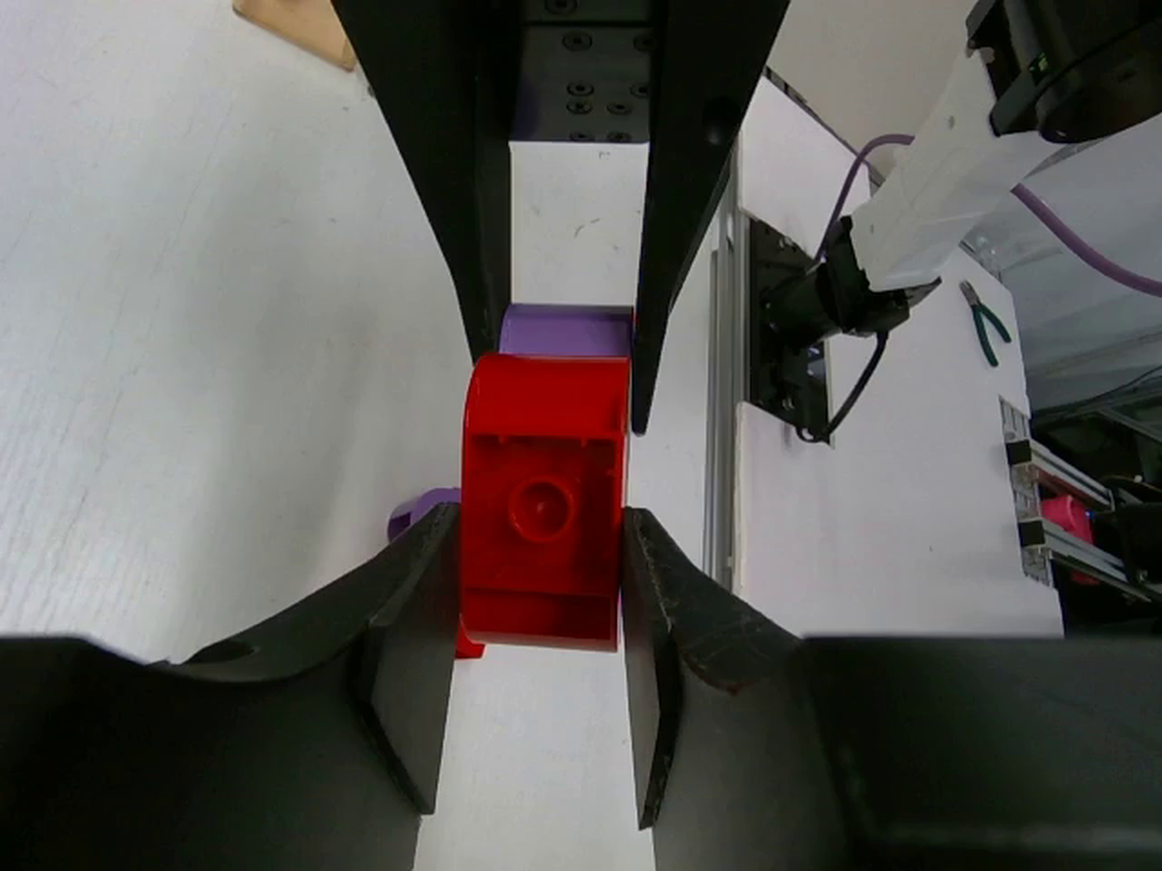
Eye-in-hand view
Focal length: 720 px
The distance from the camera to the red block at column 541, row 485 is 14.2 cm.
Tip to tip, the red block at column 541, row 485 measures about 5.8 cm.
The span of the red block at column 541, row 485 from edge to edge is 3.2 cm.
